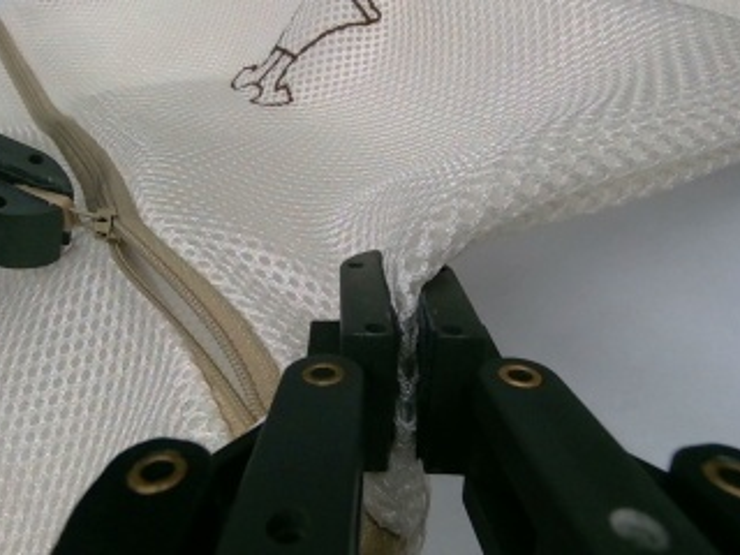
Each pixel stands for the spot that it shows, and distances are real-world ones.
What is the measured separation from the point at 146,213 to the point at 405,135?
115 mm

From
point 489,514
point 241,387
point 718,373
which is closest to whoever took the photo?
point 489,514

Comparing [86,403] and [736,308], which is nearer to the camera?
[86,403]

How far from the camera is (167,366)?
0.324ft

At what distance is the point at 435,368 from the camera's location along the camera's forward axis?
0.254ft

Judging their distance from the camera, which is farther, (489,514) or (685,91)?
(685,91)

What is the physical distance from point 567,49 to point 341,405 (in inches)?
6.38

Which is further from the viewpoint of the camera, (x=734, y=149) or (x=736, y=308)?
(x=736, y=308)

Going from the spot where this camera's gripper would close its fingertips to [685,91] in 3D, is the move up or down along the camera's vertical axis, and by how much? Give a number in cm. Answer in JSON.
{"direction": "up", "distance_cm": 5.4}

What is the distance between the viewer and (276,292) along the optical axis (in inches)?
4.29

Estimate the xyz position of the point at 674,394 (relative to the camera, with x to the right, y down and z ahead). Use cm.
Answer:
(9.1, 3.5, 15.3)

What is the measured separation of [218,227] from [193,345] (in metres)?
0.039

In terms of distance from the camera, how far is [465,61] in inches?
7.93

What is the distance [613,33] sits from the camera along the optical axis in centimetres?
16.7

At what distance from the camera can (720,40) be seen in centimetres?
15.4

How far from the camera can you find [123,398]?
10.1 cm

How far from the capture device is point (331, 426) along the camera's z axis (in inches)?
2.40

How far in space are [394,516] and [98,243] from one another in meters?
0.090

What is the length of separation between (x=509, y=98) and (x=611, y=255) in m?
0.067

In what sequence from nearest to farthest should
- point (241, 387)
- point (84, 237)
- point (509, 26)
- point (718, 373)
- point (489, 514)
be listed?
point (489, 514) < point (241, 387) < point (84, 237) < point (718, 373) < point (509, 26)

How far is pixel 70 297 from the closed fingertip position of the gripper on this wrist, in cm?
7.5

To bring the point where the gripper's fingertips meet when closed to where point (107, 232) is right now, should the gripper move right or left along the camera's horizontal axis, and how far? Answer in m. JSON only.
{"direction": "left", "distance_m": 0.067}

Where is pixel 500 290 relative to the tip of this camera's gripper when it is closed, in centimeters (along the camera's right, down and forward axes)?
(4.1, -0.2, 6.3)

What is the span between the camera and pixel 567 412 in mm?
63

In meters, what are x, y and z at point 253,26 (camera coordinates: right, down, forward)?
(-0.054, -0.116, 0.229)

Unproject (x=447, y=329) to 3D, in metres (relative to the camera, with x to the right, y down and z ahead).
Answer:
(0.012, 0.008, 0.079)

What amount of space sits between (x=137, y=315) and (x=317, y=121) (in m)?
0.134
